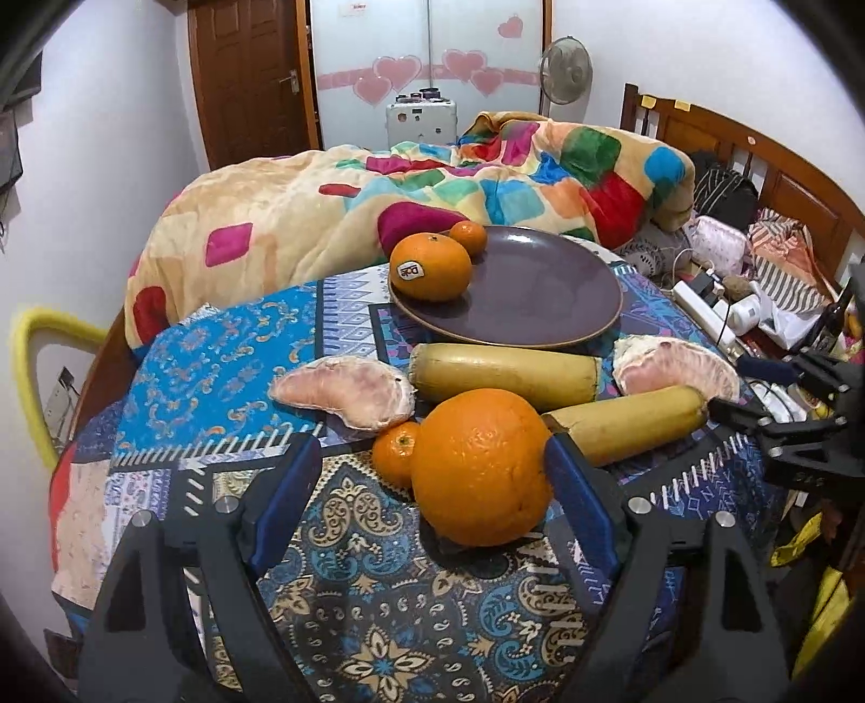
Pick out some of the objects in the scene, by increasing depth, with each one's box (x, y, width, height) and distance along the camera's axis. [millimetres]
1. orange fruit: [411, 389, 141, 157]; 105 mm
2. orange fruit: [371, 421, 49, 68]; 150 mm
3. peeled pomelo segment: [268, 356, 147, 76]; 174 mm
4. peeled pomelo segment: [613, 335, 127, 67]; 195 mm
5. orange fruit: [390, 233, 82, 69]; 227 mm
6. dark purple plate: [390, 226, 232, 123]; 277 mm
7. orange fruit: [449, 220, 38, 37]; 301 mm
8. colorful patchwork blanket: [125, 112, 569, 242]; 474 mm
9. white power strip: [673, 281, 63, 73]; 510 mm
10. white suitcase: [386, 98, 71, 49]; 1400 mm

